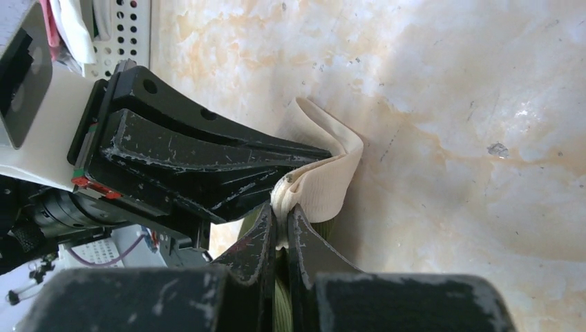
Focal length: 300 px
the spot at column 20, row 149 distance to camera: 12 cm
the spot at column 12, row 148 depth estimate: 11 cm
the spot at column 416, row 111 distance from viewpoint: 16 cm
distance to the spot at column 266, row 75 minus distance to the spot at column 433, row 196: 8 cm
